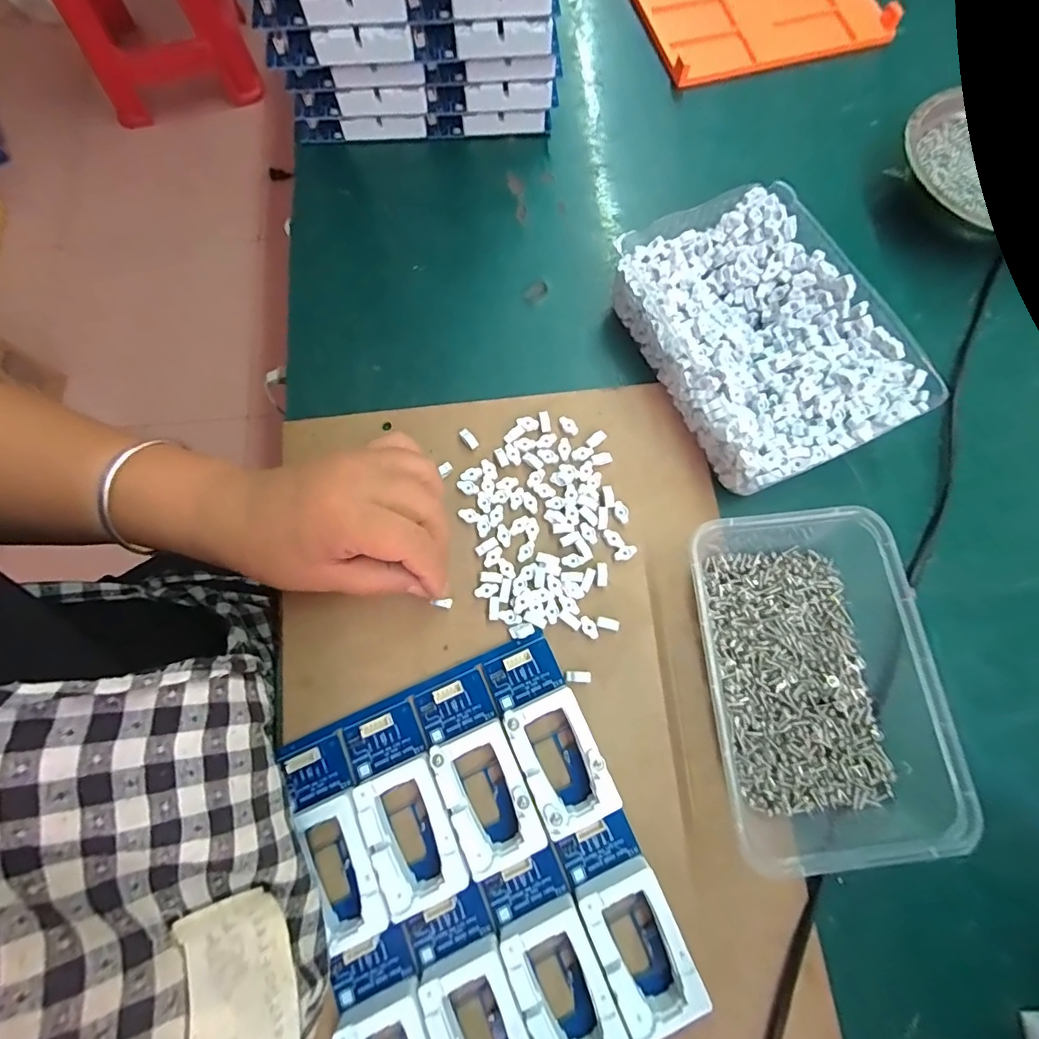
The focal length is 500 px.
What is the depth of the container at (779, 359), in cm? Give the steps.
Edges: (692, 208), (845, 454)
Actual size: about 18.1 cm
Apparent size = sqrt((845 - 692)^2 + (454 - 208)^2) = 290 px
Depth = focal length * actual size / apparent size = 500 * 18.1 / 290 = 31.2 cm
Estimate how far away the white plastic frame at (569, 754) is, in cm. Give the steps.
Edges: (533, 700), (590, 828)
Actual size: about 7.2 cm
Apparent size = sqrt((590 - 533)^2 + (828 - 700)^2) = 140 px
Depth = focal length * actual size / apparent size = 500 * 7.2 / 140 = 25.7 cm
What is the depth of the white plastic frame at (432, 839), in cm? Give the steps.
Edges: (383, 773), (433, 907)
Actual size: about 7.2 cm
Apparent size = sqrt((433 - 383)^2 + (907 - 773)^2) = 143 px
Depth = focal length * actual size / apparent size = 500 * 7.2 / 143 = 25.2 cm
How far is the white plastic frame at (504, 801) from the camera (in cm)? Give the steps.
Edges: (461, 735), (514, 868)
Actual size: about 7.3 cm
Apparent size = sqrt((514 - 461)^2 + (868 - 735)^2) = 143 px
Depth = focal length * actual size / apparent size = 500 * 7.3 / 143 = 25.5 cm
